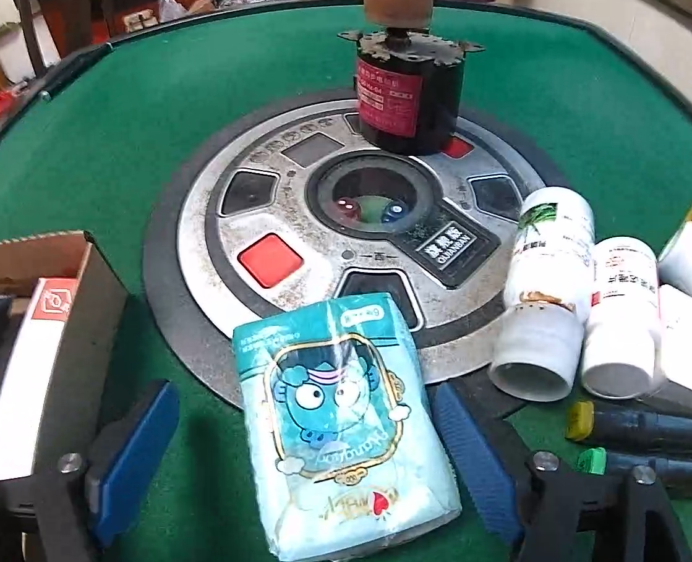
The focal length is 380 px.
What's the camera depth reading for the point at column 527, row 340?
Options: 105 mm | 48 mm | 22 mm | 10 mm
105 mm
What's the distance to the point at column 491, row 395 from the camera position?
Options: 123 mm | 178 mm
123 mm
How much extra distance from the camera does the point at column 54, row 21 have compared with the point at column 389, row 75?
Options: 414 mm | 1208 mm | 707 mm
1208 mm
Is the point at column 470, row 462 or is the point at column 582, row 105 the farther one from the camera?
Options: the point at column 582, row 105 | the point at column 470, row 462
the point at column 582, row 105
